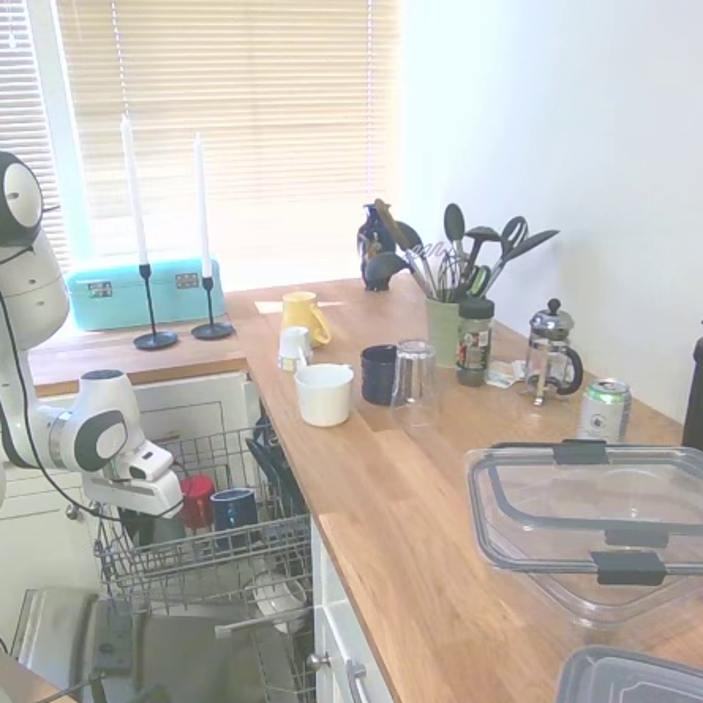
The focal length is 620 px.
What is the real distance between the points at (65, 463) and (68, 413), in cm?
7.6
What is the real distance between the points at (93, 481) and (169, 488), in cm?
16.0
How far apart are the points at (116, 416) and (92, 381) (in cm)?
7.9
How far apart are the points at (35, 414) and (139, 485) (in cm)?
21.7
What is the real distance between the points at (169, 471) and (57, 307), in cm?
36.4
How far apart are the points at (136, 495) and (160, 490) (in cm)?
6.5
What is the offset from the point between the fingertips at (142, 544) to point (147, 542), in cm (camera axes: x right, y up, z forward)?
1.1, 0.5, -0.9
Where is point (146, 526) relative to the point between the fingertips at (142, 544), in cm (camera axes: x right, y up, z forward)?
1.2, 3.8, -2.6
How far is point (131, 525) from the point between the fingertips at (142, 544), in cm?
5.0
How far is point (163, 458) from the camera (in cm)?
103.5
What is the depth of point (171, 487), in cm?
104.1
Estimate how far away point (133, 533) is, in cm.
112.0
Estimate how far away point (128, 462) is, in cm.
101.6
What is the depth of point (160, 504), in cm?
104.0
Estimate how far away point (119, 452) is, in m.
0.927
